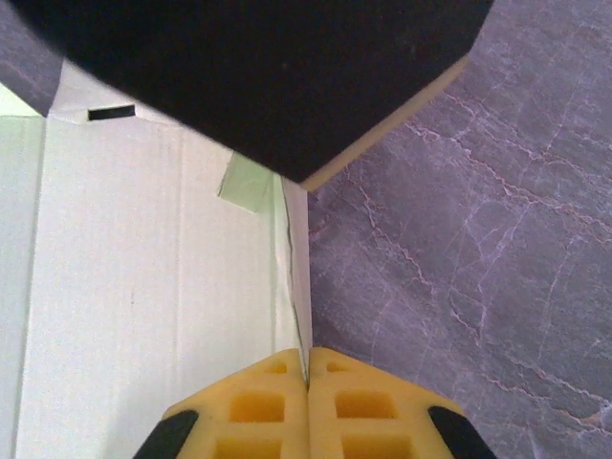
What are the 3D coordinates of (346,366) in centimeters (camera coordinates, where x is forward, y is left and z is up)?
(8.0, -0.8, -3.0)

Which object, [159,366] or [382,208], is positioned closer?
[159,366]

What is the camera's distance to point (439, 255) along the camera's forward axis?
143mm

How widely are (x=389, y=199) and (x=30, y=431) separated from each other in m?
0.149

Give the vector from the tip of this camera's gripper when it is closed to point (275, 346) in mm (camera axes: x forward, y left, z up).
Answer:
(35, 12, -6)

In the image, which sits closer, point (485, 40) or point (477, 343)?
point (477, 343)

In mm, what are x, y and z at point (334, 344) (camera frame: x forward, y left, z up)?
(135, -9, -43)

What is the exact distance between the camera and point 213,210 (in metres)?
0.135

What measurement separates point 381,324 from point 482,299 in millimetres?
40

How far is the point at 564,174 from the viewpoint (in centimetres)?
15.2

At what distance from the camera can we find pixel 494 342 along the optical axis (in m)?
0.138

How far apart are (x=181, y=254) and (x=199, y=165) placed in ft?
0.109

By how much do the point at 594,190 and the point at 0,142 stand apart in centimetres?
23.3

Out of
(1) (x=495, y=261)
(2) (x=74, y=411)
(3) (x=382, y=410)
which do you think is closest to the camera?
(3) (x=382, y=410)

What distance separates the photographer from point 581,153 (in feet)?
0.504

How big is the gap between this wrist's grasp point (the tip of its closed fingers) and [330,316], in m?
0.044

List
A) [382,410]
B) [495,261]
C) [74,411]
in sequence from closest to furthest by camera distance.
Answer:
[382,410] < [74,411] < [495,261]

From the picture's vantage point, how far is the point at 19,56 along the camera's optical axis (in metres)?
0.151

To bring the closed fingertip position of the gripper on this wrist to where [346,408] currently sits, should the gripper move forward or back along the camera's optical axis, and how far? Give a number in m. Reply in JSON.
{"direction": "back", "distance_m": 0.022}

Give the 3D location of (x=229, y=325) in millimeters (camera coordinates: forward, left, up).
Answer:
(128, 28, -34)

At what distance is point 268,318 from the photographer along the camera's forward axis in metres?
0.130

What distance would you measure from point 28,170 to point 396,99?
145 millimetres

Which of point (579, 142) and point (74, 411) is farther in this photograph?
point (579, 142)

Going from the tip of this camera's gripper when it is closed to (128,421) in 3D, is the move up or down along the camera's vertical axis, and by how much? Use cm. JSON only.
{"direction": "down", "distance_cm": 2.9}

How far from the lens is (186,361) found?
4.88 inches

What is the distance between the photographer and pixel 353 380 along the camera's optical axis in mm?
74
